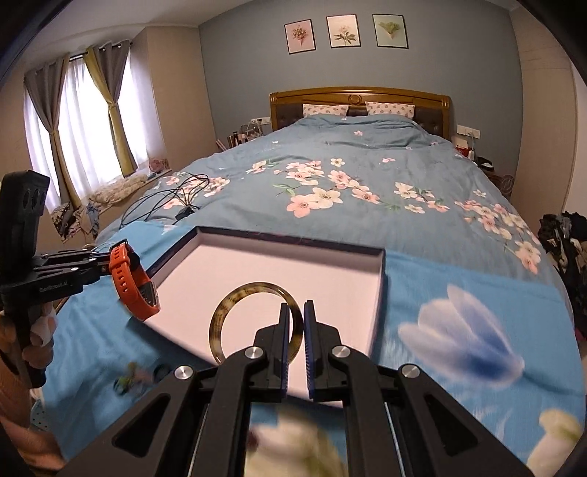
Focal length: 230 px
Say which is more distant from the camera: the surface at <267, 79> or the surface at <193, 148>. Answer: the surface at <193, 148>
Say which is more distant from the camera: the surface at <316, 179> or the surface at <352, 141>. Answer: the surface at <352, 141>
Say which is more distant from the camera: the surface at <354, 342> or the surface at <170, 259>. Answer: the surface at <170, 259>
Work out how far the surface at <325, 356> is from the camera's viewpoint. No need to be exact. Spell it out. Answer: eight centimetres
